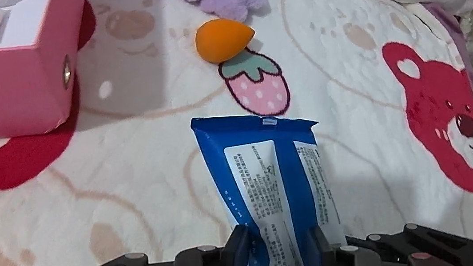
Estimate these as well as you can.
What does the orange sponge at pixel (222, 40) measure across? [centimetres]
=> about 5.2 cm
